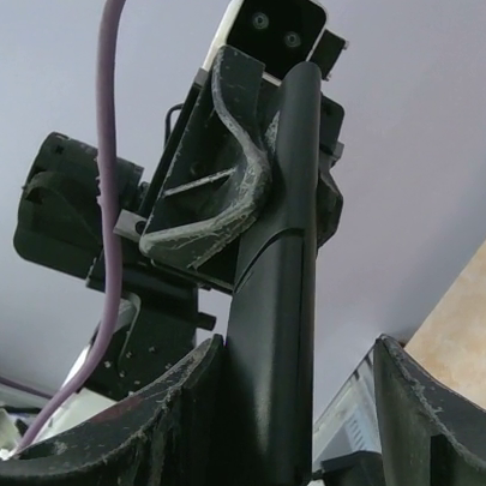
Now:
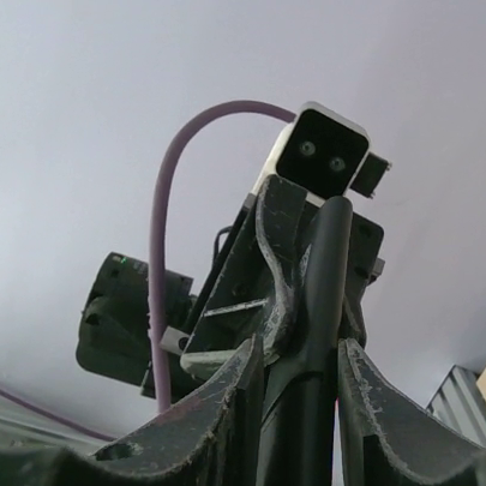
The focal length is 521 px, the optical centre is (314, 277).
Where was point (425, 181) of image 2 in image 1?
[375, 151]
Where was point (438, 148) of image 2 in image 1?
[391, 120]
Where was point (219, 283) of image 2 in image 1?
moved
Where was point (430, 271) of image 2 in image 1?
[370, 240]
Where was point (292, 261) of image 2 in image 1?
moved
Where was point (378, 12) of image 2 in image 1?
out of view
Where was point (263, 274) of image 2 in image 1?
moved
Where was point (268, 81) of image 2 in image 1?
hidden
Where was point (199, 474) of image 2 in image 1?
on the gripper
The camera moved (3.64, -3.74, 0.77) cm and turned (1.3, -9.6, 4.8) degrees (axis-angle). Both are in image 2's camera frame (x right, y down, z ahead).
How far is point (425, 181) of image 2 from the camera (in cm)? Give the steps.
Same point in image 1: (375, 151)
Lens distortion: small
With the camera's turn undone = (375, 151) rotated by (-1.3, 9.6, -4.8) degrees = (455, 151)
Parallax in x = 455 - 425 = 30 px
Pixels from centre = 455 - 314 = 141 px
Depth = (focal length * move right - pixels from centre * move ahead) / parallax = (521 * 3.64 - 141 * 0.77) / 30 = (1896.44 - 108.57) / 30 = 1787.87 / 30 = 59.6 cm
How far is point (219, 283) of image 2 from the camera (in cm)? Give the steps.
Same point in image 1: it moved, so can't triangulate
Estimated depth ≈ 22.8 cm
